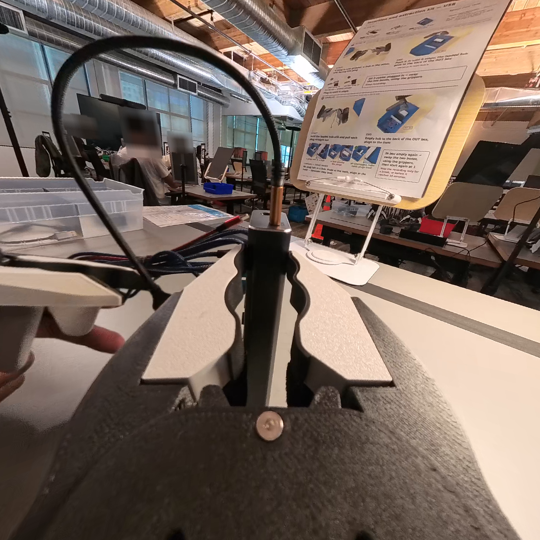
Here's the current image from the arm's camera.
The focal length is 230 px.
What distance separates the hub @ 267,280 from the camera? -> I'd say 13.4 centimetres.
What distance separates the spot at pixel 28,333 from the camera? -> I'd say 12.3 centimetres.
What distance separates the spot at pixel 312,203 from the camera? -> I'd say 437.7 centimetres.
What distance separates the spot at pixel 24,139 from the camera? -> I'd say 499.2 centimetres.
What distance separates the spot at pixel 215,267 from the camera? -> I'd say 11.1 centimetres.
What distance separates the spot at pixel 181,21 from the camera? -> I'd say 444.9 centimetres.
